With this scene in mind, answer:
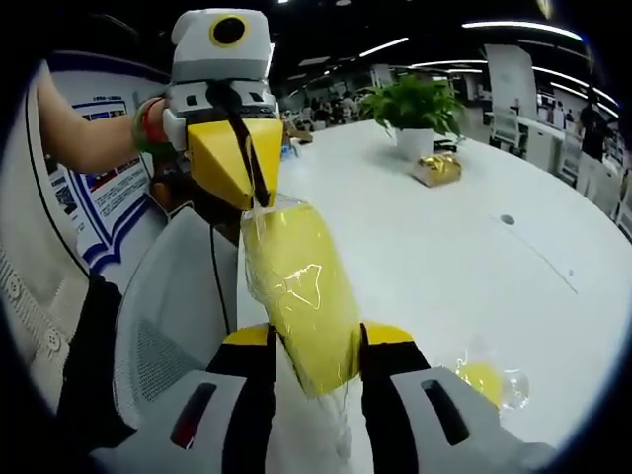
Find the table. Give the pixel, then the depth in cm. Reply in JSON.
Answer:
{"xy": [474, 257], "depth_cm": 29.8}

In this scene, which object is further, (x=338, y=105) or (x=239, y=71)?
(x=338, y=105)

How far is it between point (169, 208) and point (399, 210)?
6.282ft

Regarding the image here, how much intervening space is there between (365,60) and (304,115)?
7.857 ft

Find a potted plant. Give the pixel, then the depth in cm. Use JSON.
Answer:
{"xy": [415, 109], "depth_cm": 54.7}

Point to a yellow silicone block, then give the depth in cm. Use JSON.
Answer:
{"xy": [296, 286], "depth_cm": 8.4}

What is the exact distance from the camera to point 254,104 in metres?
0.11

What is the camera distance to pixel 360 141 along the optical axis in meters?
1.09

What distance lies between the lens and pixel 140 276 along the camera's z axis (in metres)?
0.24

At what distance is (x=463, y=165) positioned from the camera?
0.60 m

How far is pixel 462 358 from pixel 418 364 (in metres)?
0.21

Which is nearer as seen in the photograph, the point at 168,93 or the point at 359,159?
the point at 168,93

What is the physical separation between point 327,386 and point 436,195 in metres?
0.54

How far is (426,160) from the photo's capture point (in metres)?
0.51

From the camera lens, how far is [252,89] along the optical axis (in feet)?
0.39

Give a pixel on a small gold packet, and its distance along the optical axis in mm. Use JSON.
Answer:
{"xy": [437, 169], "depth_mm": 491}

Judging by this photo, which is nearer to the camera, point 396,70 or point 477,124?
point 477,124

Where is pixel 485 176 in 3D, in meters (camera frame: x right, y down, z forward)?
(0.557, -0.190, 0.508)

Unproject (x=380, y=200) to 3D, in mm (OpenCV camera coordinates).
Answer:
(164, -85, 523)

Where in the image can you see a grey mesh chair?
[168, 326]

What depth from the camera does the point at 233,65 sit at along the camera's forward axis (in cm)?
10.8

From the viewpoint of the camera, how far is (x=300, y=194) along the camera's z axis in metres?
0.67
